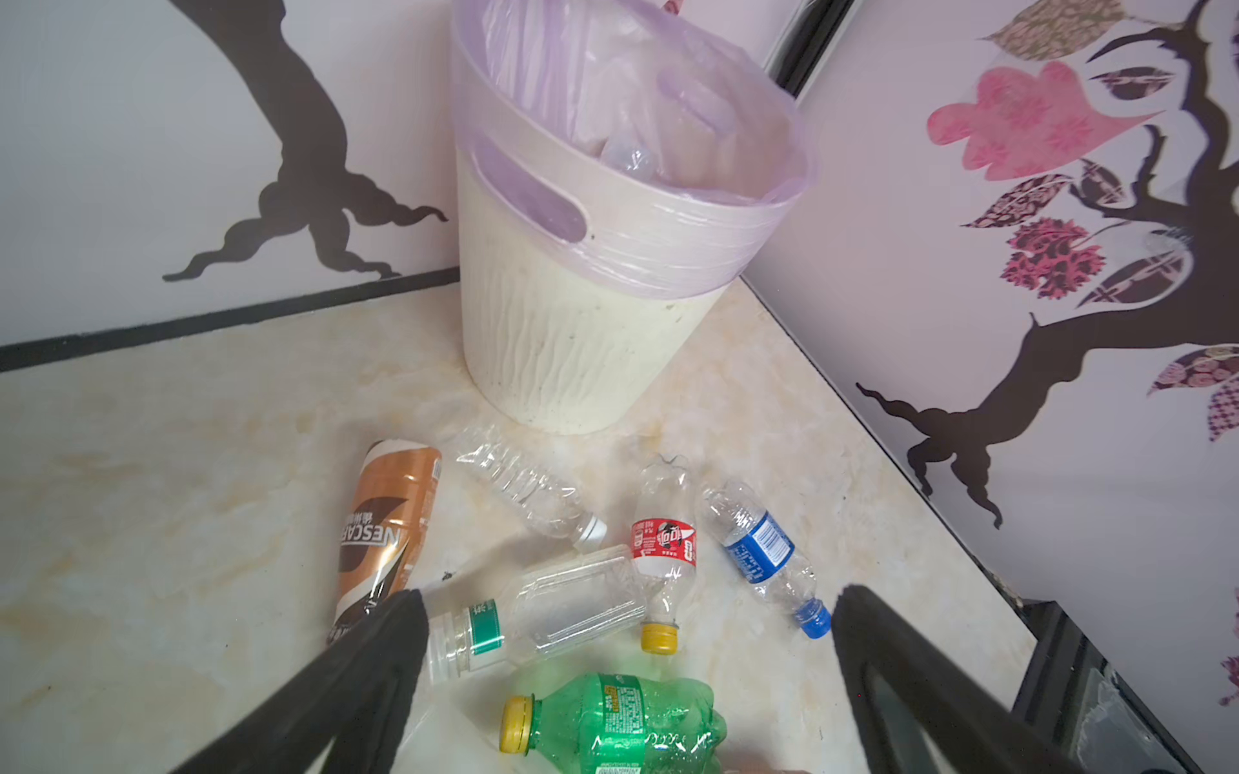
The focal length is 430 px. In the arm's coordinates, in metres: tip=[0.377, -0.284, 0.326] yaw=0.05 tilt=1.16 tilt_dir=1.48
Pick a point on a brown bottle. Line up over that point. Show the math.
Brown bottle: pixel (389, 529)
Going straight down, the gripper lands at: (492, 706)
Offset right in the image ≈ -0.095 m
Offset up in the image ≈ 0.094 m
Image right, in the arm's axes = (cos(yaw), sin(yaw)) = (cos(0.05), sin(0.05)) = (0.999, 0.050)
Image up, in the arm's axes = (-sin(yaw), cos(yaw)) = (-0.050, 0.999)
Move = offset right × image right + offset up × image up = -0.095 × (0.999, 0.050) + 0.094 × (-0.050, 0.999) = (-0.100, 0.089) m
New position = tip + move = (0.377, -0.284) + (-0.100, 0.089) = (0.277, -0.195) m
Length of the move = √((-0.100)² + 0.089²) = 0.134 m
Already lined up (within 0.02 m)? 0.134 ≥ 0.02, so no
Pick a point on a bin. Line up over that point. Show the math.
Bin: pixel (583, 336)
Going straight down, the gripper lands at: (492, 706)
Offset right in the image ≈ 0.014 m
Offset up in the image ≈ 0.203 m
Image right, in the arm's axes = (cos(yaw), sin(yaw)) = (cos(0.05), sin(0.05)) = (0.999, 0.050)
Image up, in the arm's axes = (-sin(yaw), cos(yaw)) = (-0.050, 0.999)
Move = offset right × image right + offset up × image up = 0.014 × (0.999, 0.050) + 0.203 × (-0.050, 0.999) = (0.004, 0.203) m
New position = tip + move = (0.377, -0.284) + (0.004, 0.203) = (0.381, -0.081) m
Length of the move = √(0.004² + 0.203²) = 0.203 m
Already lined up (within 0.02 m)? 0.203 ≥ 0.02, so no
